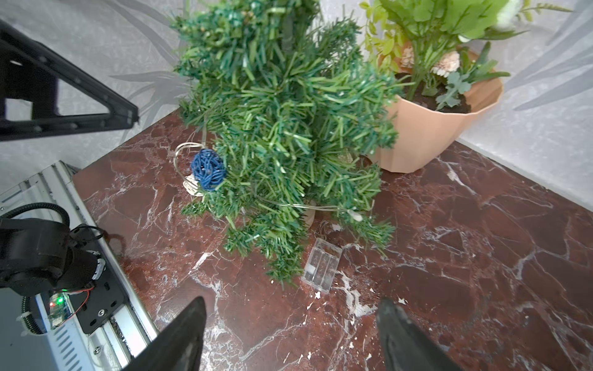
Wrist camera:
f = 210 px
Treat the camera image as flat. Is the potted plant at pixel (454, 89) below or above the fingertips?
Above
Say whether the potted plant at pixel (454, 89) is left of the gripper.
No
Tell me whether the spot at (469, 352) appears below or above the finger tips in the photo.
Below
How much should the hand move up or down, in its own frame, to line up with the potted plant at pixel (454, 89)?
6.8 cm up
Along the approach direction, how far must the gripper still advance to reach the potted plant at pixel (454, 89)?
Roughly 33.1 cm
